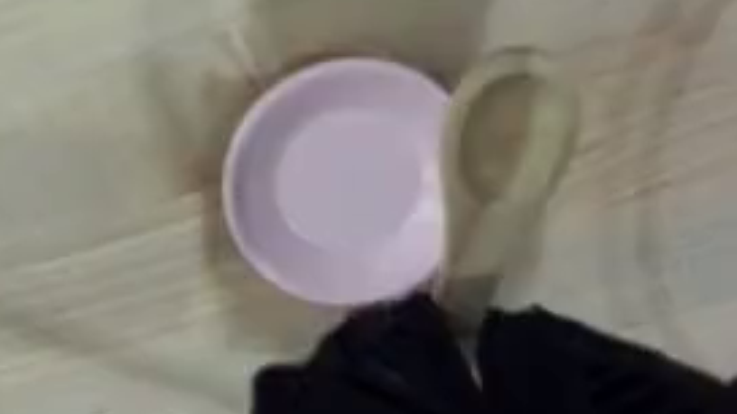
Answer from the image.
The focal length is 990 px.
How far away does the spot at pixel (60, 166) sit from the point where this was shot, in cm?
about 29.8 cm

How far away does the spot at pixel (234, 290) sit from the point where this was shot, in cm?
about 32.0 cm

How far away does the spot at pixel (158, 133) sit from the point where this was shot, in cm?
about 30.0 cm

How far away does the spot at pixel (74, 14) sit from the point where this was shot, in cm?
about 28.6 cm

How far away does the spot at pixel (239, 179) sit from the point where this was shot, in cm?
about 29.8 cm

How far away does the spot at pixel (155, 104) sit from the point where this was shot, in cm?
about 29.7 cm

